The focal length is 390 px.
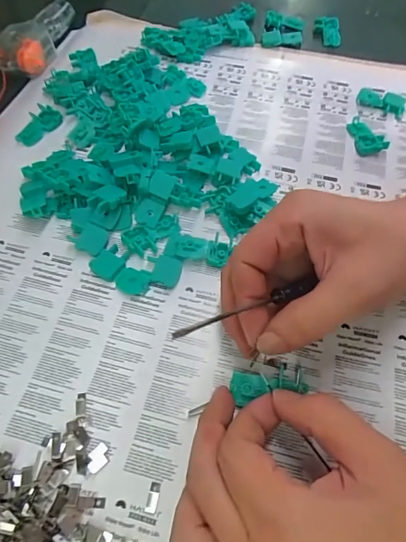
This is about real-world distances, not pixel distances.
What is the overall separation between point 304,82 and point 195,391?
31.9 cm

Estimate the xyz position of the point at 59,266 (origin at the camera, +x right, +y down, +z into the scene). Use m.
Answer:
(-0.100, -0.003, 0.273)

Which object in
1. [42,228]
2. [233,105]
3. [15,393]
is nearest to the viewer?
[15,393]

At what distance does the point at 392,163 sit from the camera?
13.11 inches

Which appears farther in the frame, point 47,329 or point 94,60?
point 94,60

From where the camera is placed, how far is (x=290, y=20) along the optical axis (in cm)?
43.4

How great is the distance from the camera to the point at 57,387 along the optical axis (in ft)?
0.76

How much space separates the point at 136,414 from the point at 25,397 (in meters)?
0.07

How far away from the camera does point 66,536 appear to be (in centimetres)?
18.9

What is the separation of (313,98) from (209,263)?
21.7cm

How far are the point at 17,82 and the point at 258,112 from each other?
272 mm

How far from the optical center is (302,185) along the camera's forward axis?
32.2 centimetres

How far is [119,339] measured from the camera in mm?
247

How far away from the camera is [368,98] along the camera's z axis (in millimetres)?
372

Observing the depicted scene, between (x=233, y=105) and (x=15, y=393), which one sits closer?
(x=15, y=393)

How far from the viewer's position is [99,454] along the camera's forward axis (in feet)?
0.69

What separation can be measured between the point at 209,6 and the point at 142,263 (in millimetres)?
392

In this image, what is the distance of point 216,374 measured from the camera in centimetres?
23.8

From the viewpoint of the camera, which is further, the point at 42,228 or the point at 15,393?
the point at 42,228

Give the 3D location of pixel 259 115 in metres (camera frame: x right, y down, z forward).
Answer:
(0.052, -0.144, 0.364)

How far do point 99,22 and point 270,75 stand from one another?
205 mm

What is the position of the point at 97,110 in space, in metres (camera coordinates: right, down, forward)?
(-0.091, -0.138, 0.339)

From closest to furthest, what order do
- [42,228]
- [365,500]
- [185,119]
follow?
1. [365,500]
2. [42,228]
3. [185,119]
